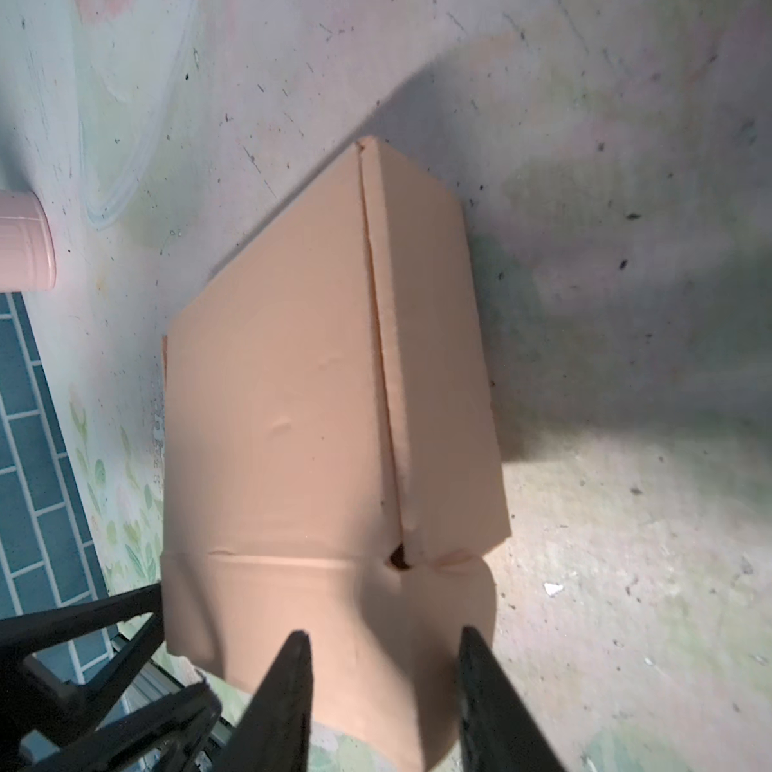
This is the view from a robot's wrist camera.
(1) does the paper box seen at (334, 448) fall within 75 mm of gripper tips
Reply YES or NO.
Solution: YES
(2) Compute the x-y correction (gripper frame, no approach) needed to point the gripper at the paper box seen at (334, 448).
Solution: left by 11 mm / up by 27 mm
